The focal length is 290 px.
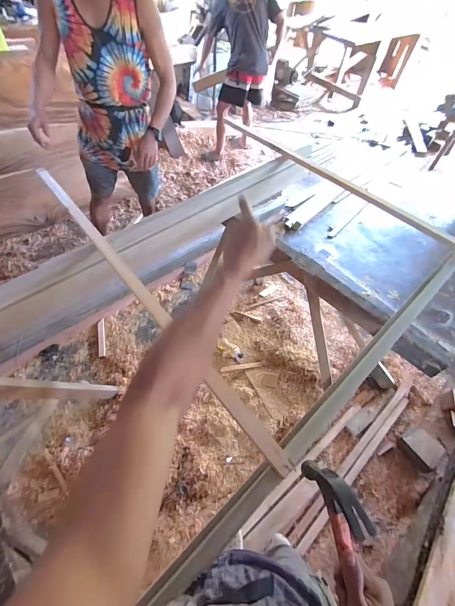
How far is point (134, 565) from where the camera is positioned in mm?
217

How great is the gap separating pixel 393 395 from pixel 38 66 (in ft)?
7.633

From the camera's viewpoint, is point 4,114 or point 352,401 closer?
point 352,401

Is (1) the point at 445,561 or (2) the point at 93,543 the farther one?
(1) the point at 445,561

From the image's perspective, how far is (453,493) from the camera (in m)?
1.112

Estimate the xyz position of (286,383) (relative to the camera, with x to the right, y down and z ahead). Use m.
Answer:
(0.315, 0.426, 1.529)

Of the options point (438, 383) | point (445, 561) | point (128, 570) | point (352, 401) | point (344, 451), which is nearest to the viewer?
point (128, 570)

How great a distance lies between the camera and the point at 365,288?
7.377 feet

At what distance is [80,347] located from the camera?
5.658 feet

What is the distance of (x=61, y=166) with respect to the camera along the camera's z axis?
2.026 metres

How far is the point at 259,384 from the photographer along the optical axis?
155.7 cm

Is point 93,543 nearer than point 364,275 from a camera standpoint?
Yes

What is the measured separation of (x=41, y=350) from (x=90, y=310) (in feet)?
1.129

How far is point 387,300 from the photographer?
2.132m

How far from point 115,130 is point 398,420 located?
7.117 ft

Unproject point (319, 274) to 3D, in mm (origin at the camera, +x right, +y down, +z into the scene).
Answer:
(366, -114, 1145)

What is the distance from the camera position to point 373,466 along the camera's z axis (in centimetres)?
138.1

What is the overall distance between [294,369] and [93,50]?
68.95 inches

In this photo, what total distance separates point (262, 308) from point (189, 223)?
2.530 ft

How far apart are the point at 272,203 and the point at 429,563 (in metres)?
2.235

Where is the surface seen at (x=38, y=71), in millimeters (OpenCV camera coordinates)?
(-802, -986, 1225)

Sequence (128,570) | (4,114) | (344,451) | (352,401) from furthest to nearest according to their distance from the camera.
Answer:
1. (4,114)
2. (352,401)
3. (344,451)
4. (128,570)

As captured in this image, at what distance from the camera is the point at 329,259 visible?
92.89 inches
